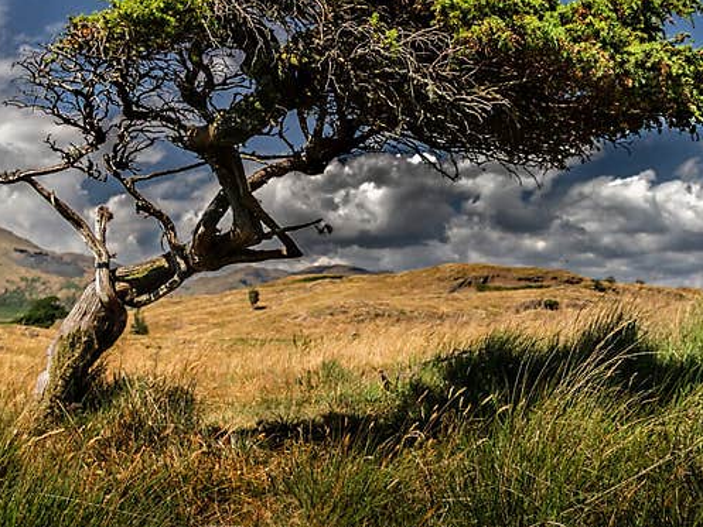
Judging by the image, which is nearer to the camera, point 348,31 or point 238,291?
point 348,31

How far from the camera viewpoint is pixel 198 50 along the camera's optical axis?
9.17 meters

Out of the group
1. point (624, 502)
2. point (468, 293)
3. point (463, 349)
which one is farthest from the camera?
point (468, 293)

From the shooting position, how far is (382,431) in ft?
30.4

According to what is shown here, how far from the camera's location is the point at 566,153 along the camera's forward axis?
9.77 m

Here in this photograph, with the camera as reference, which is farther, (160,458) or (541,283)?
(541,283)

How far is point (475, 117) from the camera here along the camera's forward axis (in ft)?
28.4

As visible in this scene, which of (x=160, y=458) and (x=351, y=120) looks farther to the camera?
(x=351, y=120)

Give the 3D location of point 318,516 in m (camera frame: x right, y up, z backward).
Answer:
(-0.21, -1.70, -5.21)

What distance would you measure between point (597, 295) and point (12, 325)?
31107mm

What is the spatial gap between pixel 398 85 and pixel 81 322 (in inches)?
207

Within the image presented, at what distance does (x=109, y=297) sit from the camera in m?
10.3

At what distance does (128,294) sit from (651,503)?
297 inches

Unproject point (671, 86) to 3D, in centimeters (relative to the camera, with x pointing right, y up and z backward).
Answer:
(327, 181, -756)

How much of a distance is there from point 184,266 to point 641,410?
6.02 metres

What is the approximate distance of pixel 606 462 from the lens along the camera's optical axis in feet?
17.9

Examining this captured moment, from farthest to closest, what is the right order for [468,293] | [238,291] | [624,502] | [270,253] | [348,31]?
[238,291]
[468,293]
[270,253]
[348,31]
[624,502]

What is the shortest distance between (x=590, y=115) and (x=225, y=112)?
4.33 metres

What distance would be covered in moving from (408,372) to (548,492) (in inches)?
333

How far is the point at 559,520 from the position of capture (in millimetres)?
4804

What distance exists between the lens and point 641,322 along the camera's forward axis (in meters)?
12.2

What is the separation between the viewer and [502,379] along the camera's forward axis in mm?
10899

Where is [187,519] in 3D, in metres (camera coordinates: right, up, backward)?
(-1.15, -1.81, -5.59)
